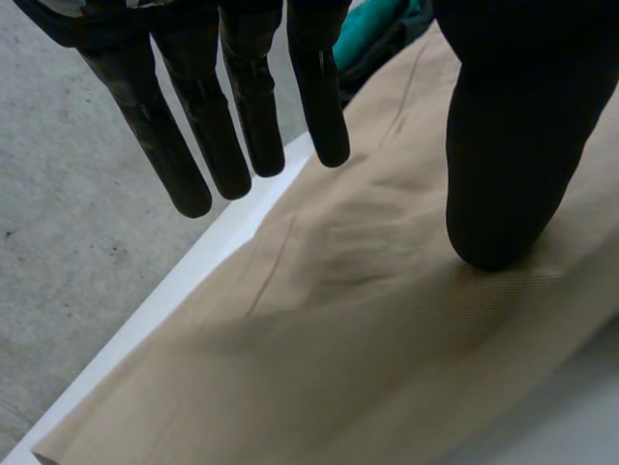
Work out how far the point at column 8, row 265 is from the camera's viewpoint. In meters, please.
0.424 m
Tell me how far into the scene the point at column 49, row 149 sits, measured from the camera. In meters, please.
0.502 m
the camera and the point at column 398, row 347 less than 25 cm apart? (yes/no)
yes
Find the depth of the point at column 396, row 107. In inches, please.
11.6 in
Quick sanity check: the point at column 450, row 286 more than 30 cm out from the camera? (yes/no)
no
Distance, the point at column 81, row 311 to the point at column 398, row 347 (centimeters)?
45.7 cm
